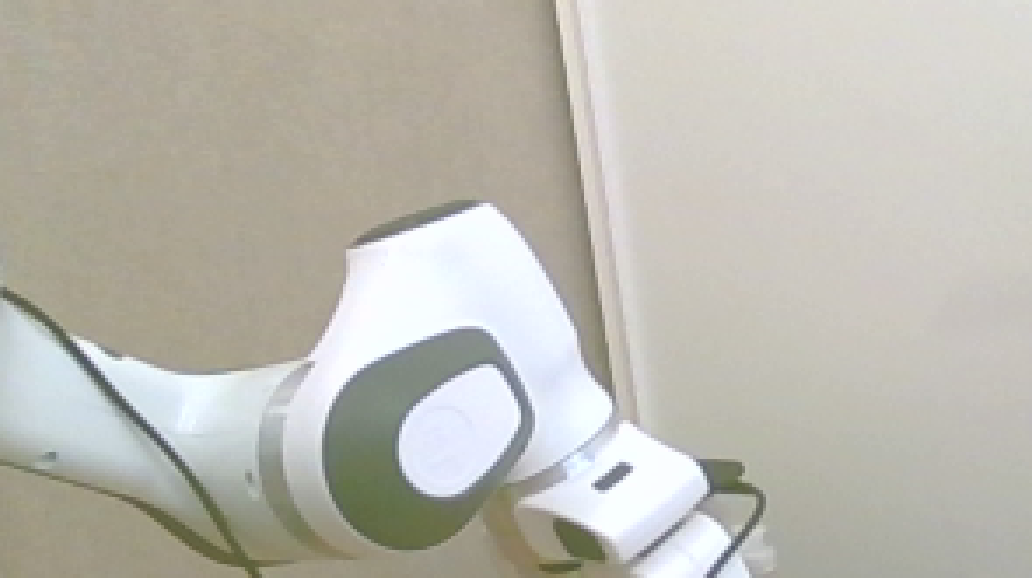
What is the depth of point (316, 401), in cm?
57.8
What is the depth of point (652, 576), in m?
0.641
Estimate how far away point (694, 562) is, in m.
0.649
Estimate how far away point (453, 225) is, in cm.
62.7
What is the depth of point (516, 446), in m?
0.619
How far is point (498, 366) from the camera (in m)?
0.615
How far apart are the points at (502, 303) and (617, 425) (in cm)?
9.1
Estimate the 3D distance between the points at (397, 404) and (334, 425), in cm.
2.7
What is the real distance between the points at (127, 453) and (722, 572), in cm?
27.5
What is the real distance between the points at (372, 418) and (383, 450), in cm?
1.4
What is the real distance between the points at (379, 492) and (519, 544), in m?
0.123
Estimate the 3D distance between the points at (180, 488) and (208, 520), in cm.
1.9
